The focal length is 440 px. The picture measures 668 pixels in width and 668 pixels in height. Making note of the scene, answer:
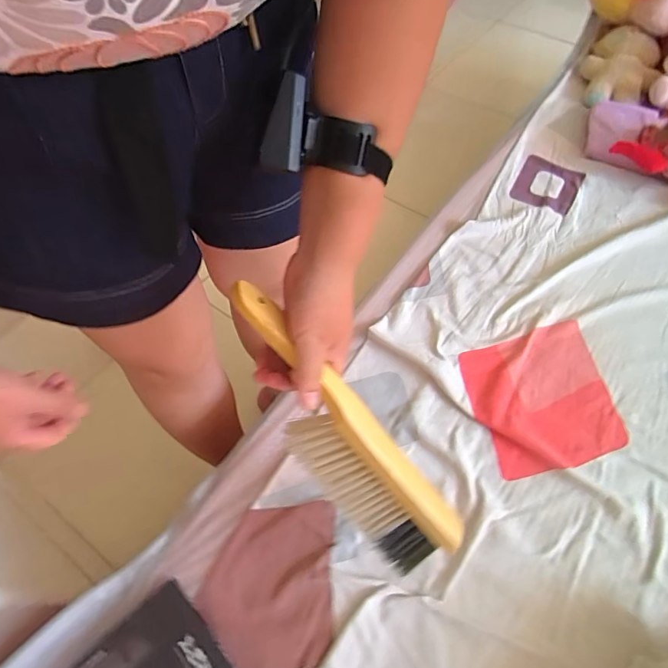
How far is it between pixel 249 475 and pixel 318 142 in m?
0.43

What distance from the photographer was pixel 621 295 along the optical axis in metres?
0.69

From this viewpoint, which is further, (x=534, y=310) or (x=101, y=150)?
(x=534, y=310)

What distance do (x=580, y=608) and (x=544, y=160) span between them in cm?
81.0

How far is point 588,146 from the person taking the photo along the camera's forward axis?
870mm

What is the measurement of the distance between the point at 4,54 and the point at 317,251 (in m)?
0.21

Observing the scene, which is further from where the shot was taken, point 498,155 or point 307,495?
point 498,155

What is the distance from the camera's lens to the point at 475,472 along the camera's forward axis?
0.57 metres

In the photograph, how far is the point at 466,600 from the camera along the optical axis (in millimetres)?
491

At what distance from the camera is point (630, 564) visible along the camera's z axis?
499 mm

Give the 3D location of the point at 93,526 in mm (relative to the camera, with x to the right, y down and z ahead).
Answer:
(-460, 375, 898)

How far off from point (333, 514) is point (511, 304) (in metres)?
0.43

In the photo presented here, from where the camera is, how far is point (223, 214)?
46.3 cm

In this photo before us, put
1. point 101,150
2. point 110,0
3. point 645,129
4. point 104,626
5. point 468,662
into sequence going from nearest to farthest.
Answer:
point 110,0 → point 101,150 → point 468,662 → point 104,626 → point 645,129

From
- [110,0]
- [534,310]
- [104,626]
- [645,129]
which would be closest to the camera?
[110,0]

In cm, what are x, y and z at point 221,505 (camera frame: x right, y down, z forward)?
(-14.1, 22.0, 57.7)

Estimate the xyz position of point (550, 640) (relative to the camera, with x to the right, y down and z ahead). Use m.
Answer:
(0.238, 0.337, 0.458)

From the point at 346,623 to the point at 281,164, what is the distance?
0.48m

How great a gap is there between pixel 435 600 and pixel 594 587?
0.19m

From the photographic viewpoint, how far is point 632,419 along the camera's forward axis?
599mm

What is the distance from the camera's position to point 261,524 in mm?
557

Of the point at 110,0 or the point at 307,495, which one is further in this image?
the point at 307,495

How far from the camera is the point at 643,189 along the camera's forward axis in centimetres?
79.7
